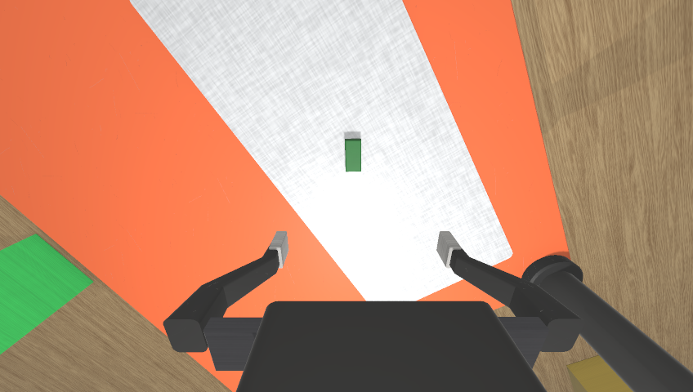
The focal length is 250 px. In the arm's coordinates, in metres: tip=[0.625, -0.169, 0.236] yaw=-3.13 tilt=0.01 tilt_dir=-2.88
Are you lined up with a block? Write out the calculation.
Block: at (353, 154)
Where the gripper would land: (351, 154)
Offset right in the picture: about 0.003 m
Offset up in the picture: about 0.000 m
Picture right, in the arm's axes = (cos(yaw), sin(yaw)) = (cos(-3.13), sin(-3.13)) = (-1.000, -0.012)
Picture up, in the arm's axes = (-sin(yaw), cos(yaw)) = (0.012, -1.000)
Move = offset right * picture right + offset up * picture up = 0.003 * (-1.000, -0.012) + 0.000 * (0.012, -1.000) = (-0.003, 0.000) m
Goal = tip + move = (0.625, -0.169) + (-0.003, 0.000) = (0.622, -0.169) m
Distance to move = sqrt((-0.003)^2 + 0.000^2) = 0.003 m
Lined up (within 0.02 m)? 0.003 < 0.02, so yes
